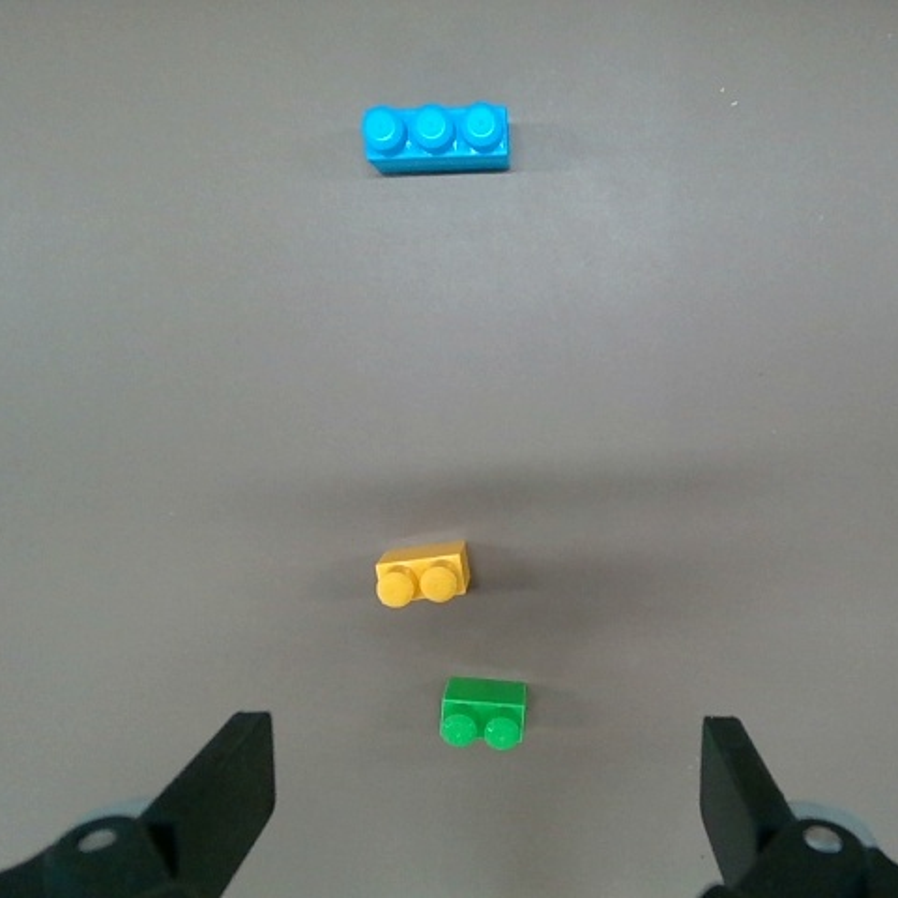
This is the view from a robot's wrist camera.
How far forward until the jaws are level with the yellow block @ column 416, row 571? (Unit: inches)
14.1in
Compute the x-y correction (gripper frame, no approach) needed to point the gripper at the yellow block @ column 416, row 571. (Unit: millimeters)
Left by 78mm, down by 52mm
